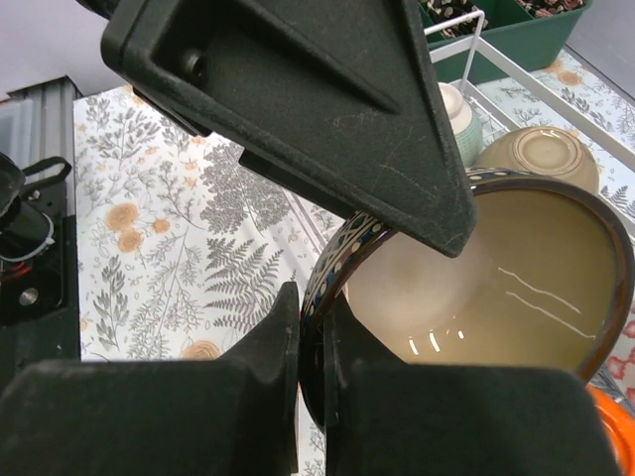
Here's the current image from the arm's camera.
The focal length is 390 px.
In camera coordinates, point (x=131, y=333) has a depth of 392 mm.
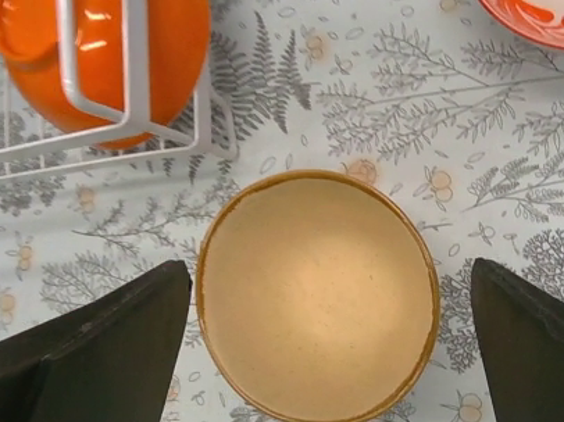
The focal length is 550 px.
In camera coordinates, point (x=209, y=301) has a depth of 260 mm.
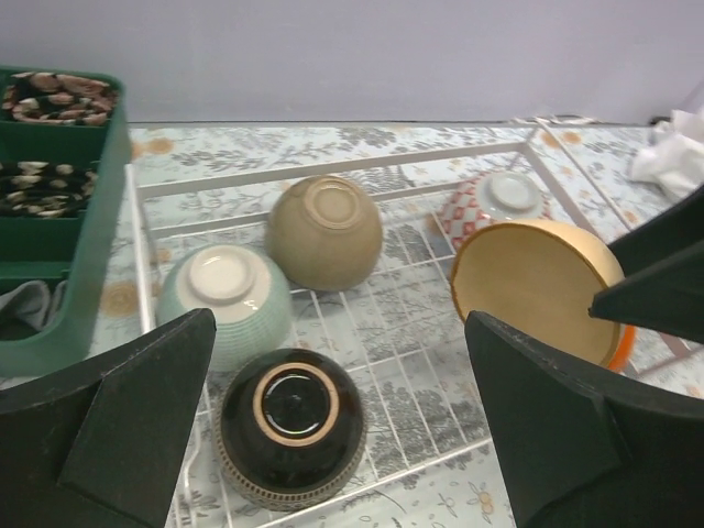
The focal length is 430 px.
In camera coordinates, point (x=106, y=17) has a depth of 452 mm.
